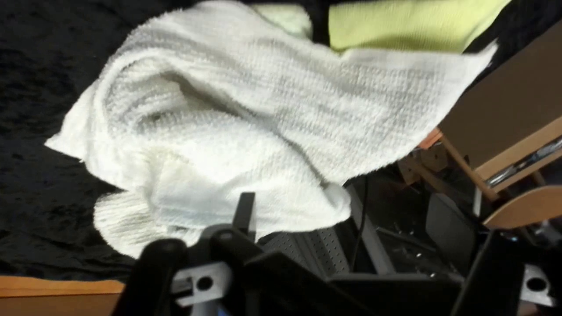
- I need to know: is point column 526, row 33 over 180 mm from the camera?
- yes
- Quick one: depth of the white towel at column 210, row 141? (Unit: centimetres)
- about 22.7 cm
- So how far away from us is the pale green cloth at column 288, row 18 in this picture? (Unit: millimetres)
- about 236 mm
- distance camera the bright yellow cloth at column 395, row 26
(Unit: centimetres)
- about 23.3 cm
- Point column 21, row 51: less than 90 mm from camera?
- no
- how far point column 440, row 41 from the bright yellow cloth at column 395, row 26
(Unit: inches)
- about 1.6 in
